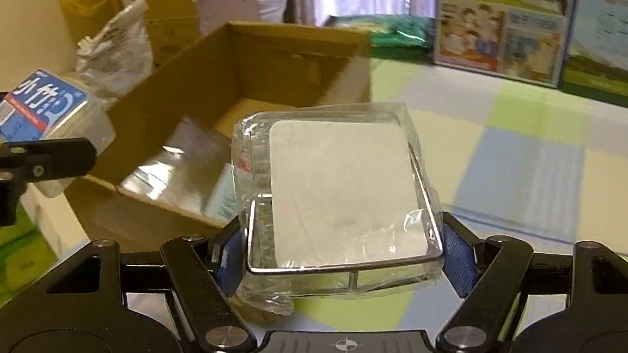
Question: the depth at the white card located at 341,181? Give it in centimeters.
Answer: 13.0 centimeters

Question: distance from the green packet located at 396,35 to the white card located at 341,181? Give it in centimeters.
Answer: 59.5 centimeters

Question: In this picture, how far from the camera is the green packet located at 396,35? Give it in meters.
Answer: 0.694 meters

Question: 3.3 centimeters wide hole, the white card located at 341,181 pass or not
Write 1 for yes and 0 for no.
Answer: 0

